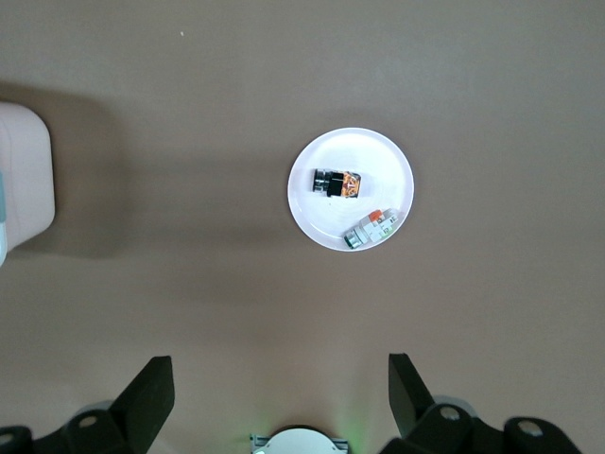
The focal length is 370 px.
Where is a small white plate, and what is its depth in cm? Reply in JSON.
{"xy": [357, 150], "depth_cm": 53.2}
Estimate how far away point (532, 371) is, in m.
0.636
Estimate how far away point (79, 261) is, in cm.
60.8
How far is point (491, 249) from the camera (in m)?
0.573
